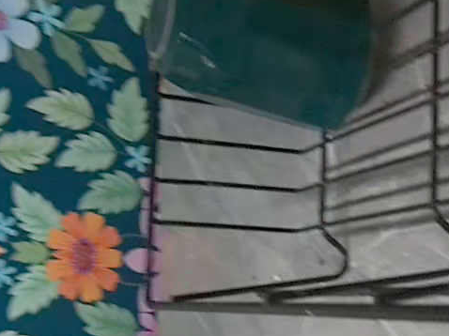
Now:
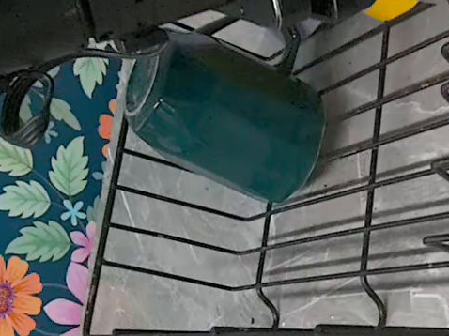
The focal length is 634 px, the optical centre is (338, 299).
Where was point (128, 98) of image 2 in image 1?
[151, 37]
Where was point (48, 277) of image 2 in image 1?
[123, 228]
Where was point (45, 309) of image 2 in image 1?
[125, 260]
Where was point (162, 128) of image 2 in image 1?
[193, 66]
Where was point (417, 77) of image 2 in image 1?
out of view
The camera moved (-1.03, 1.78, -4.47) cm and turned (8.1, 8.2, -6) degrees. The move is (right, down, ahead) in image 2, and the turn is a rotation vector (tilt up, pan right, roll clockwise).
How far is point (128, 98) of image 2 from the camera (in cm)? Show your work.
Match in image 1: (151, 37)
Lens distortion: small, but non-square pixels can throw off triangulation
Estimated depth ≈ 39.1 cm
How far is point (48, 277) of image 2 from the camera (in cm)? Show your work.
Match in image 1: (123, 228)
Lens distortion: small
With the camera's turn undone = (123, 228) rotated by (-8.1, -8.2, 6) degrees = (23, 288)
Shift in x = 23 − 48 = -25 px
Pixels from centre = 23 − 338 = -315 px
Depth = (focal length × move right − pixels from centre × move ahead) / shift = (634 × (-1.03) − (-315) × (-4.47)) / (-25) = (-653.02 − 1408.05) / (-25) = -2061.07 / (-25) = 82.4 cm
